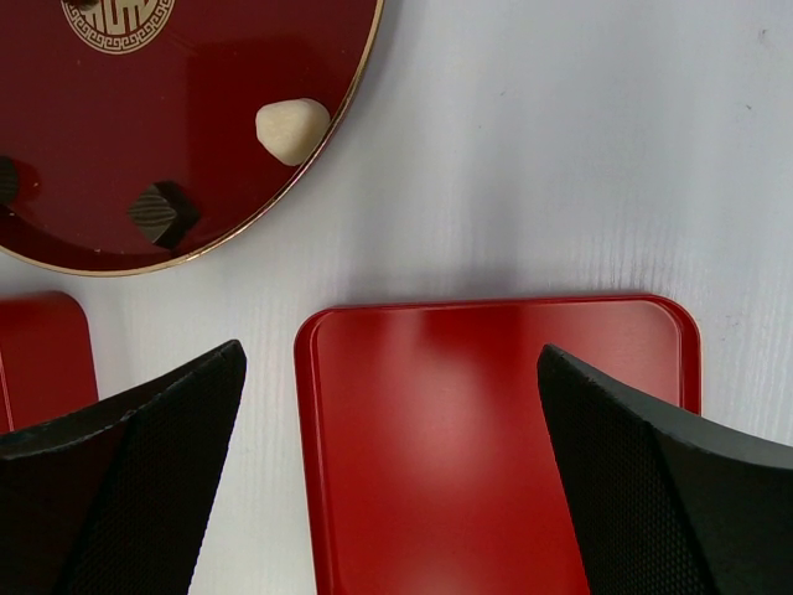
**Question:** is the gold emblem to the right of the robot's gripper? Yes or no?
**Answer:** no

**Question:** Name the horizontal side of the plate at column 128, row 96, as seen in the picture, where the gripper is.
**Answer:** right

